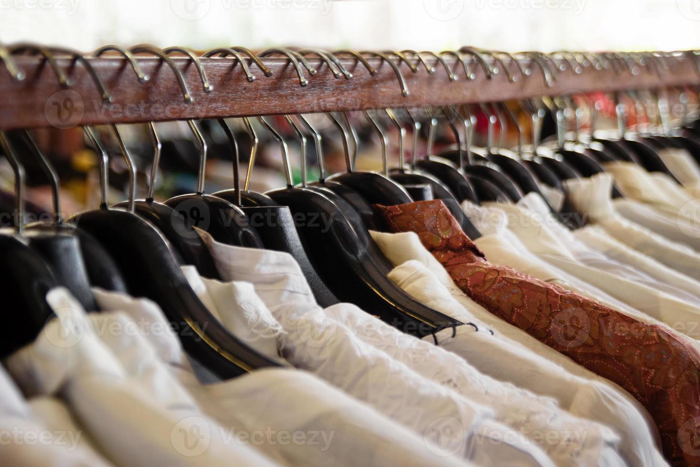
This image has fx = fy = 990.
farther item, the shirt collar at column 257, row 267 vs the white shirt at column 523, row 258: The white shirt
distance from the white shirt at column 523, row 258 to the shirt collar at column 257, row 267: 14.2 inches
